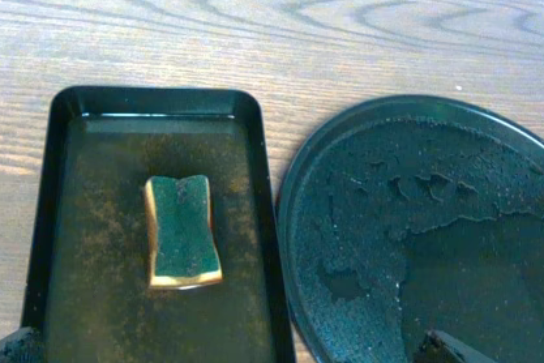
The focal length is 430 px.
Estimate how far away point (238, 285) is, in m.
0.349
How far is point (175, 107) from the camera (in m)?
0.409
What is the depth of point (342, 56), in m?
0.494
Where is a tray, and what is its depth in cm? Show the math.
Location: (151, 349)
Opposite edges: (31, 255), (274, 235)
Span in the image = √((274 - 31)² + (255 - 235)²) = 244 px
Real span ≈ 18.8 cm
Depth = focal length × real span / span in the image = 430 × 18.8 / 244 = 33.1 cm
